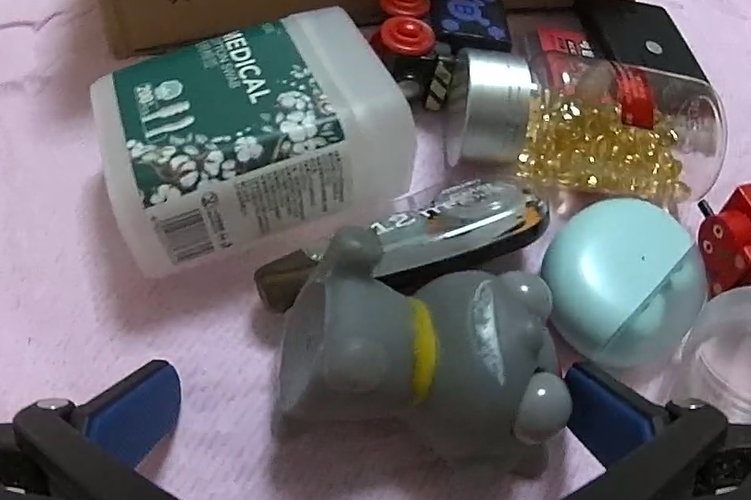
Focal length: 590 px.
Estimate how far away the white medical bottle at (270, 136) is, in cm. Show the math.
Physical size ≈ 8.1 cm
Edge pixels: (107, 188), (401, 96)
Size in the image = √((401 − 107)² + (188 − 96)²) = 308 px
Depth = focal length × physical size / size in the image = 590 × 8.1 / 308 = 15.5 cm
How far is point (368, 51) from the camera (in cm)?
16.4
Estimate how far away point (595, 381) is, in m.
0.128
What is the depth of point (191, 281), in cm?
16.5
